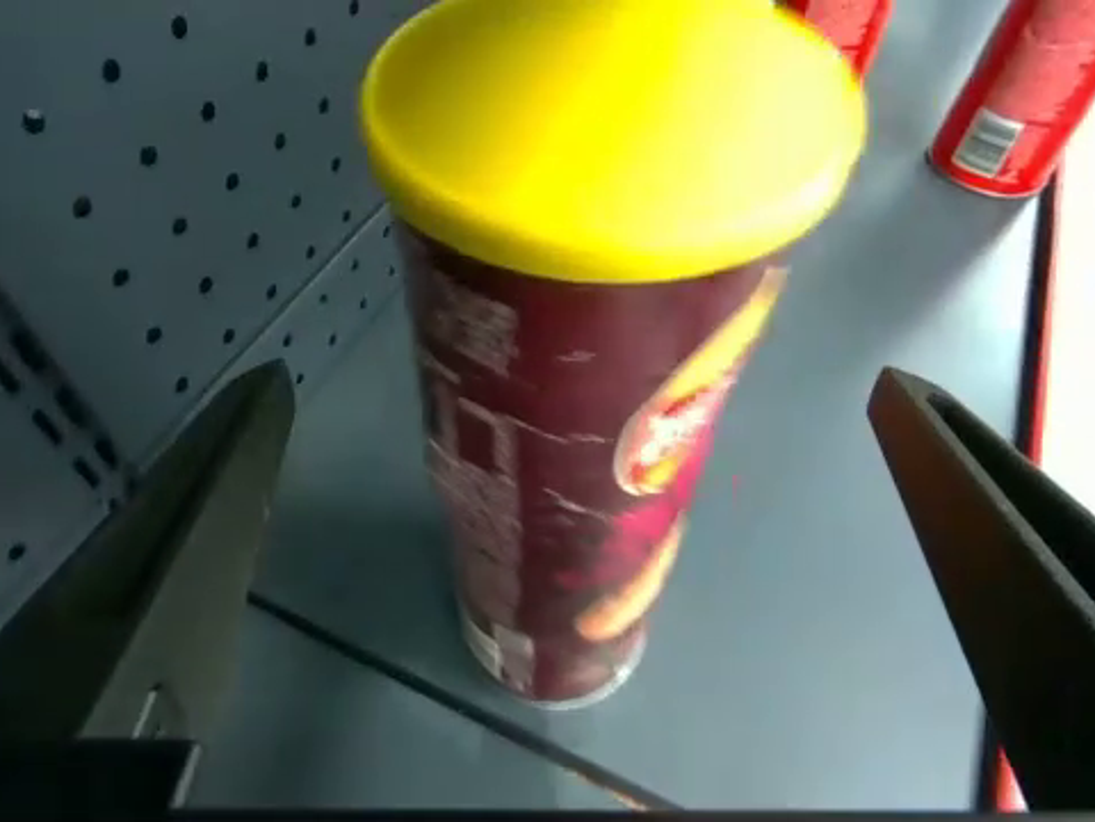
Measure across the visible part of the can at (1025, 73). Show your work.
Actual size ≈ 6.0 cm
Edges: (984, 48), (1085, 110)
Size in the image = sqrt((1085 - 984)^2 + (110 - 48)^2) = 119 px
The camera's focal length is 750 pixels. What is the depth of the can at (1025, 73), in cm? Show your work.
Depth = focal length * actual size / size in the image = 750 * 6.0 / 119 = 37.8 cm
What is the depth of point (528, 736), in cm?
25.1
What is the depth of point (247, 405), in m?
0.109
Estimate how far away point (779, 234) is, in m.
0.097
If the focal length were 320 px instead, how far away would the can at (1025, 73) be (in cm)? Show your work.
Depth = focal length * actual size / size in the image = 320 * 6.0 / 119 = 16.1 cm
